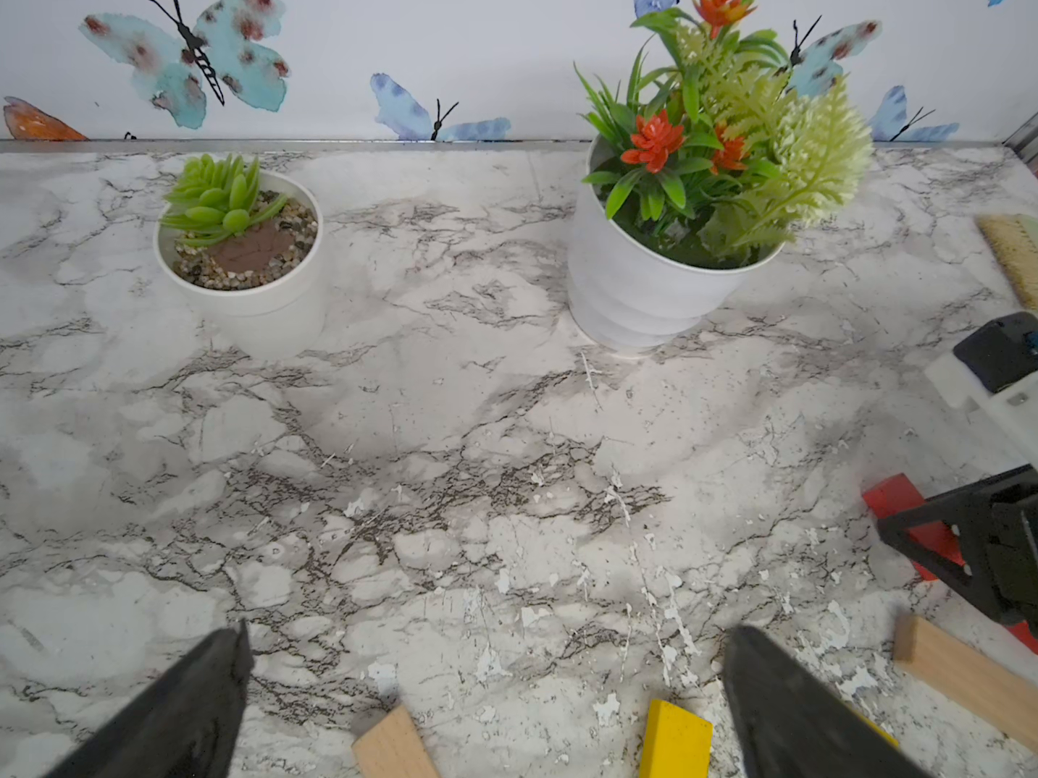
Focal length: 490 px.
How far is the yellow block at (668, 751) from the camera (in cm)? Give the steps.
Actual size ~ 3.5 cm
Endpoints: (643, 747), (709, 758)
Size in the image = sqrt((709 - 643)**2 + (758 - 747)**2) = 67 px
Depth = focal length * actual size / size in the image = 490 * 3.5 / 67 = 25.6 cm
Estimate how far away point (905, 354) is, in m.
0.412
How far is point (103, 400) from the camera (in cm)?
31.7
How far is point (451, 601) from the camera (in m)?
0.288
